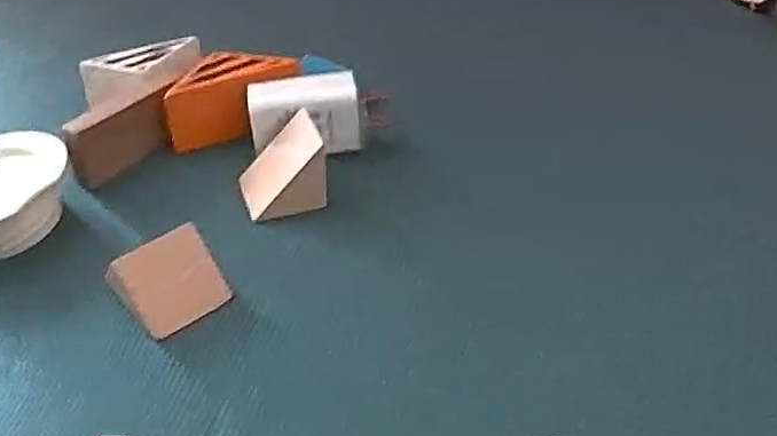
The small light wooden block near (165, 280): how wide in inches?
About 1.2 in across.

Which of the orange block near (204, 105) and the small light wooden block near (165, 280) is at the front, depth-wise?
It's the small light wooden block.

